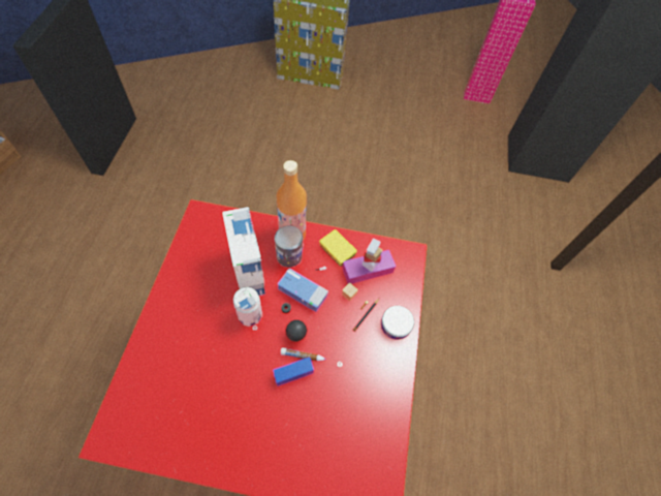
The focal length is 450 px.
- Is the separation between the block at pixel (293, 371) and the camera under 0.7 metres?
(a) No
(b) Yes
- a
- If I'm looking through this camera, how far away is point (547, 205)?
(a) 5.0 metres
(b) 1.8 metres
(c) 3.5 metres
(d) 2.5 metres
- d
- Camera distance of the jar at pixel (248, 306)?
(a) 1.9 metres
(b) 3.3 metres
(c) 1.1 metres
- c
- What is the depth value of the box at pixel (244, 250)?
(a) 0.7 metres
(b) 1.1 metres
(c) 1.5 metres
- b
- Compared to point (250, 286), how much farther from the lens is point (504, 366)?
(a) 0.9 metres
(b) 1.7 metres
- a
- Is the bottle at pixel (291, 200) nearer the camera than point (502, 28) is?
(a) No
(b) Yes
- b
